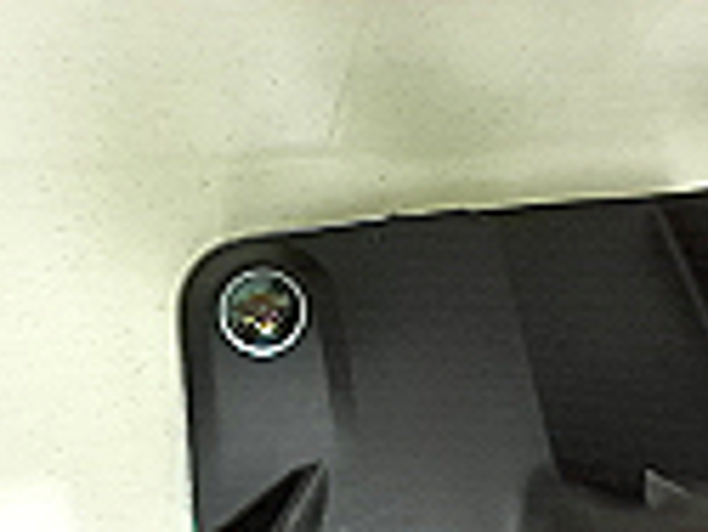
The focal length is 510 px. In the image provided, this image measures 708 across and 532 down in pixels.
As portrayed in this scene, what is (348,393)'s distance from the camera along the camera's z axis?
33.1 cm

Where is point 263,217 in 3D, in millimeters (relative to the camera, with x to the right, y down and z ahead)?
(-109, -59, 636)

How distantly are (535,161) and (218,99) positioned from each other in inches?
17.00

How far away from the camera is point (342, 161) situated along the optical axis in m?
0.664

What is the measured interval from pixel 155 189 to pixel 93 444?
0.289 m

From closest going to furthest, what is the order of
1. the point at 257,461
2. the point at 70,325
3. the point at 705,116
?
the point at 257,461, the point at 70,325, the point at 705,116

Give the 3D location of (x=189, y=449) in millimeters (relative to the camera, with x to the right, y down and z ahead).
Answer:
(-96, 109, 313)

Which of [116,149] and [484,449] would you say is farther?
[116,149]

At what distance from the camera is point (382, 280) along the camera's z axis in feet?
1.152

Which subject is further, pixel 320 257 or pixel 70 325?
pixel 70 325

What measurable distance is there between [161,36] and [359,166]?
29.1cm

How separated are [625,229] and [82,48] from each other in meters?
0.642

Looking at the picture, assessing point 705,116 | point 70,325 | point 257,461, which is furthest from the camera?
point 705,116

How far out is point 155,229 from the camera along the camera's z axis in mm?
617

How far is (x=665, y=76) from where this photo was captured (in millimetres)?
767

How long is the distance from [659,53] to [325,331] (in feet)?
2.501

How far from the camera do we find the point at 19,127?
61.9 cm

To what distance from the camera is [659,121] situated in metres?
0.751

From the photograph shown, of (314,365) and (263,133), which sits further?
(263,133)

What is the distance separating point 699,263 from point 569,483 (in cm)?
22.0

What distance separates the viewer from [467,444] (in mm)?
329

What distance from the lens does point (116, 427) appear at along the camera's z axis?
576 millimetres

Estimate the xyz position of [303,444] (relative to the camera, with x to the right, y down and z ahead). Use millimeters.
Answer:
(-31, 110, 321)
